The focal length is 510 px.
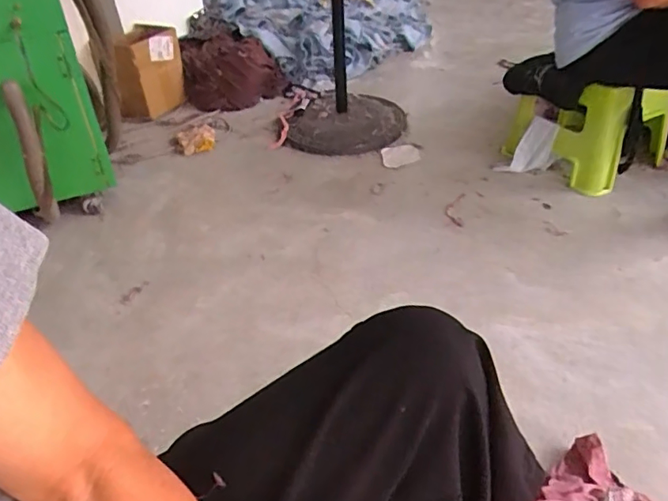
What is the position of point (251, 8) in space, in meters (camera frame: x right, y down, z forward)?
(-0.311, -0.917, 1.935)

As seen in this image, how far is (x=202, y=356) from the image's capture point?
3.024 feet

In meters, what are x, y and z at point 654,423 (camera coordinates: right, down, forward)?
(0.482, 0.259, 0.777)

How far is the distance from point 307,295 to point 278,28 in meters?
1.239

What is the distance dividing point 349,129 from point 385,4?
0.863 m

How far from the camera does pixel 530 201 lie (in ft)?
4.096

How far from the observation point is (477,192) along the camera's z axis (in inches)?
50.38

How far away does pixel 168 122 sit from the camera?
1655mm

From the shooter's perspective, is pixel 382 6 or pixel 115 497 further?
pixel 382 6

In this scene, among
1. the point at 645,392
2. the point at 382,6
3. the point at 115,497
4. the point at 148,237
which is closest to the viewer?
the point at 115,497

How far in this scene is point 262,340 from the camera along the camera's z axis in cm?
91.0

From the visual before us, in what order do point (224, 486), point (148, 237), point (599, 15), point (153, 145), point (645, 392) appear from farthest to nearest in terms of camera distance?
point (153, 145), point (148, 237), point (599, 15), point (645, 392), point (224, 486)

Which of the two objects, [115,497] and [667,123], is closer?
[115,497]

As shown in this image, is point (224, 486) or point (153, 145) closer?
point (224, 486)

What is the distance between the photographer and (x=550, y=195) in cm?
126.7

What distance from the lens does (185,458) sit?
38.4 cm

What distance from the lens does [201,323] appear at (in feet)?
3.246

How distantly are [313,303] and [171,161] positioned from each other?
0.759 meters

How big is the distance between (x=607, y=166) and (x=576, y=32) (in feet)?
1.048

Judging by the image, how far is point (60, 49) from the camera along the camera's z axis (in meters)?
1.081

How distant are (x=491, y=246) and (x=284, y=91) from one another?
973 millimetres

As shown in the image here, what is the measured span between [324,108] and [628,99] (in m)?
0.808

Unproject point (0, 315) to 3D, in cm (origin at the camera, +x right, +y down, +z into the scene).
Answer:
(-14.9, 2.9, 23.0)
